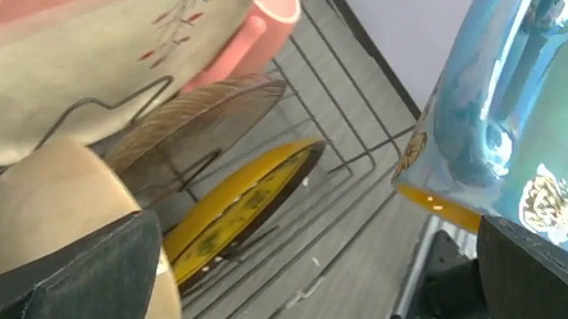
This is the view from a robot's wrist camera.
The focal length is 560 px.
- Would the blue butterfly mug at (523, 130) need a longer hook than the pink mug at (255, 44) to pull it in to the camera?
A. yes B. no
- B
- Using a depth slice that isolates whichever of the pink mug at (255, 44) and the blue butterfly mug at (523, 130) is nearer, would the slice exclude the blue butterfly mug at (523, 130)?
A. yes B. no
- B
- If the blue butterfly mug at (523, 130) were pushed directly away from the pink mug at (255, 44), would it move to the left or right in the image?
A. left B. right
- B
- If a zoomed-in crop is centered on the pink mug at (255, 44) and I want it on the blue butterfly mug at (523, 130) instead, which way do I slide the crop, right or left?
A. left B. right
- B
